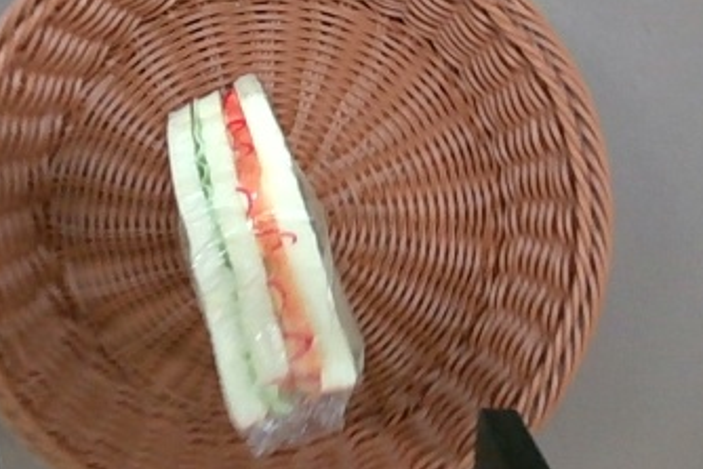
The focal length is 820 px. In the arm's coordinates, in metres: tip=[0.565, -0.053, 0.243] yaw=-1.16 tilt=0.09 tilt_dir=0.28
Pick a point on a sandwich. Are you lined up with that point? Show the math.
Sandwich: at (257, 266)
Where the gripper would land: (263, 273)
Gap right in the picture ≈ -0.002 m
Gap up in the picture ≈ 0.002 m
Picture right, in the arm's axes = (cos(yaw), sin(yaw)) = (cos(-1.16), sin(-1.16)) = (0.399, -0.917)
Picture up, in the arm's axes = (-sin(yaw), cos(yaw)) = (0.917, 0.399)
Move = gap right × picture right + gap up × picture up = -0.002 × (0.399, -0.917) + 0.002 × (0.917, 0.399) = (0.001, 0.003) m
New position = tip + move = (0.565, -0.053) + (0.001, 0.003) = (0.566, -0.050) m
Length of the move = √(0.001² + 0.003²) = 0.003 m
Lined up (within 0.02 m)? 0.003 < 0.02, so yes
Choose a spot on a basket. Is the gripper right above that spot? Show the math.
Basket: at (466, 173)
Where the gripper would land: (263, 273)
Gap right in the picture ≈ 0.094 m
Gap up in the picture ≈ 0.028 m
Picture right, in the arm's axes = (cos(yaw), sin(yaw)) = (cos(-1.16), sin(-1.16)) = (0.399, -0.917)
Picture up, in the arm's axes = (-sin(yaw), cos(yaw)) = (0.917, 0.399)
Move = gap right × picture right + gap up × picture up = 0.094 × (0.399, -0.917) + 0.028 × (0.917, 0.399) = (0.063, -0.075) m
New position = tip + move = (0.565, -0.053) + (0.063, -0.075) = (0.628, -0.128) m
Length of the move = √(0.063² + (-0.075)²) = 0.098 m
Lined up (within 0.02 m)? 0.098 ≥ 0.02, so no
